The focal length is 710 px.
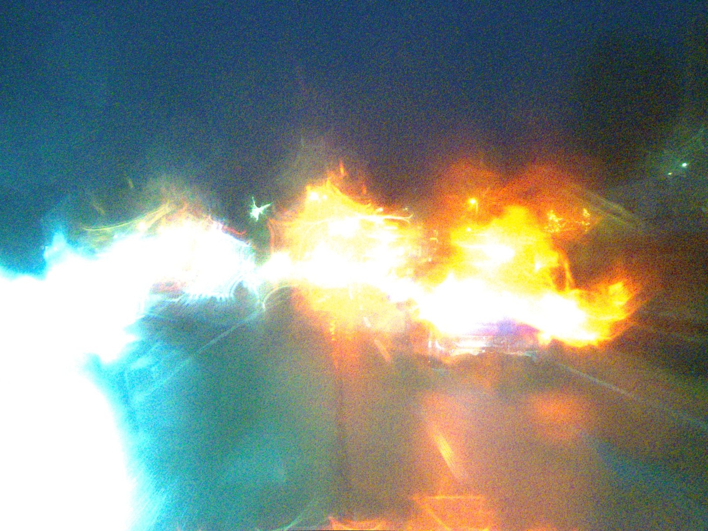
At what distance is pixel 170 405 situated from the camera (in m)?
7.42

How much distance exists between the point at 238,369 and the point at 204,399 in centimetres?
197

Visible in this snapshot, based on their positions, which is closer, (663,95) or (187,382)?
(187,382)

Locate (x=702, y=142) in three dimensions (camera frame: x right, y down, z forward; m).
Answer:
(5.64, -1.91, 11.68)

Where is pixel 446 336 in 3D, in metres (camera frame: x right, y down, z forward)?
(1.21, 0.89, 9.39)

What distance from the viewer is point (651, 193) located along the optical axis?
39.2 ft

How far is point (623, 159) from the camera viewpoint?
473 inches

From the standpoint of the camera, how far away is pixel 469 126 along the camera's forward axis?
1089 inches

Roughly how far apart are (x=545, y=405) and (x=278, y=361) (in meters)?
4.36

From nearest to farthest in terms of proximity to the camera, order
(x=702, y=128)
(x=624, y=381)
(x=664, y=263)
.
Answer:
(x=624, y=381)
(x=702, y=128)
(x=664, y=263)

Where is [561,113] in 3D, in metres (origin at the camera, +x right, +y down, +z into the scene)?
(7.81, -5.46, 27.12)

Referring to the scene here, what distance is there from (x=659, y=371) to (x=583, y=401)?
6.23 feet

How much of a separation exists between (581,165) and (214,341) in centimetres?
1831

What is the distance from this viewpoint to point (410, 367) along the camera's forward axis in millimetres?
10160

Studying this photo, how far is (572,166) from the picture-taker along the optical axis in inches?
1067

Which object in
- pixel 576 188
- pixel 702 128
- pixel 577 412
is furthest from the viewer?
pixel 576 188

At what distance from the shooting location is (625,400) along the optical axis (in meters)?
8.22

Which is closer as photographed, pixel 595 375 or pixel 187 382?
pixel 187 382

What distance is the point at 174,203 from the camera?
191 ft

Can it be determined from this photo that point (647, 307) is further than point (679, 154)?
Yes

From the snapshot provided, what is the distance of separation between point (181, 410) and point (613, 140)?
27.8 ft

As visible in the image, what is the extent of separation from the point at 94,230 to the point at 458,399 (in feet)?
212

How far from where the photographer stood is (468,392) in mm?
9030
